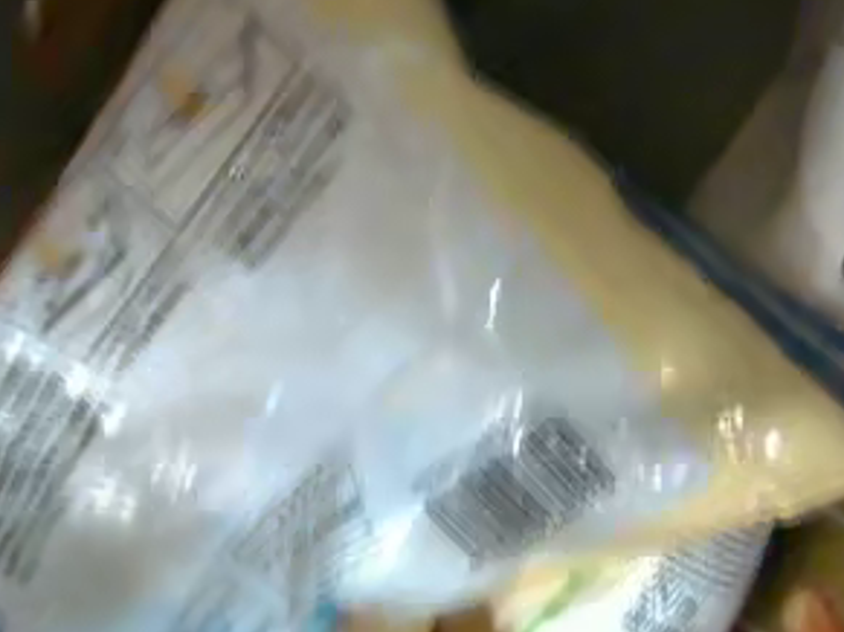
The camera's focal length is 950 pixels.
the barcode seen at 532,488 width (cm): 1.5
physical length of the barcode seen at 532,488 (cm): 2.5
